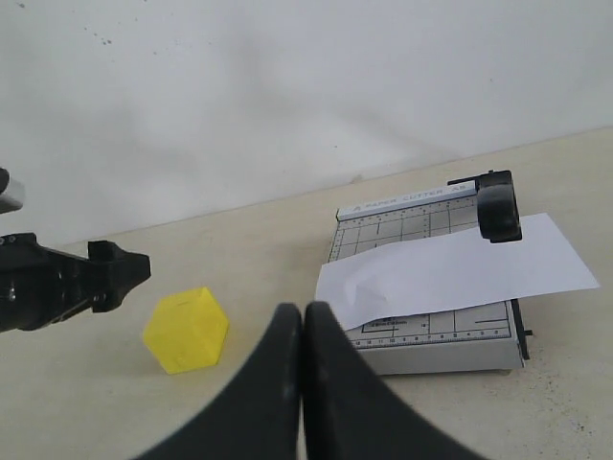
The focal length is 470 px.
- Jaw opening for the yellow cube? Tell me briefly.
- Probably around 9.4 centimeters.
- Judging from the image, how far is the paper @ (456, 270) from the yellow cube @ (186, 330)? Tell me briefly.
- Straight line: 27.1 centimeters.
